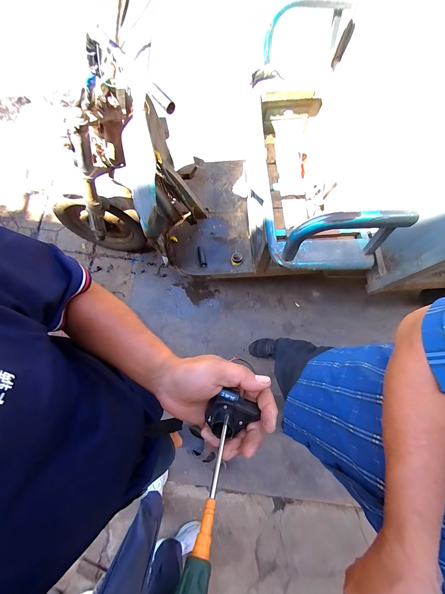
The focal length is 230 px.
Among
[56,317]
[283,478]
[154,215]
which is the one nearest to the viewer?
[56,317]

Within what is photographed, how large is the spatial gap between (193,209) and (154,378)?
1.048 m

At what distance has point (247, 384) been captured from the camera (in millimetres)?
238

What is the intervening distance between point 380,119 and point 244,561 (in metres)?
2.325

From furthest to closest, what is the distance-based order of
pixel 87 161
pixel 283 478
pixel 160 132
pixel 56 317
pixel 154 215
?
pixel 283 478
pixel 160 132
pixel 87 161
pixel 154 215
pixel 56 317

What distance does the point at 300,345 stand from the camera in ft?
3.214

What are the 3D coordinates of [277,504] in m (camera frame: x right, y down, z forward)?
(0.288, 1.093, 1.139)

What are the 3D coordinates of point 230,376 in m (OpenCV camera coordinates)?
(0.008, 0.086, 0.240)

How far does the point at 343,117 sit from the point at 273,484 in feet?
6.364

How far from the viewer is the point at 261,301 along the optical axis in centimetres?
143.0

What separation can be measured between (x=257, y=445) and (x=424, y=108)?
5.143 feet

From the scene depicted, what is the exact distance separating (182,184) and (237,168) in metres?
0.450

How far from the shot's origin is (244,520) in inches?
45.09

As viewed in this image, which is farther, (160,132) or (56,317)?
(160,132)

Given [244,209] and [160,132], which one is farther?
[244,209]

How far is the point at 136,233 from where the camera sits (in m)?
1.313

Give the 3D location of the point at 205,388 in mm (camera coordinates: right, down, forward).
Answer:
(-18, 99, 238)

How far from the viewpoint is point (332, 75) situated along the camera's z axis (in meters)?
1.100

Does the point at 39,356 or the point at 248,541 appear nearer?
the point at 39,356

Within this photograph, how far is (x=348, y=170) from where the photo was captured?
1267 millimetres

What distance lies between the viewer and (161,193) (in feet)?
3.336

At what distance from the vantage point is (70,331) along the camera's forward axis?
12.85 inches

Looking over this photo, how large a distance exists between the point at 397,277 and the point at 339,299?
2.389 ft
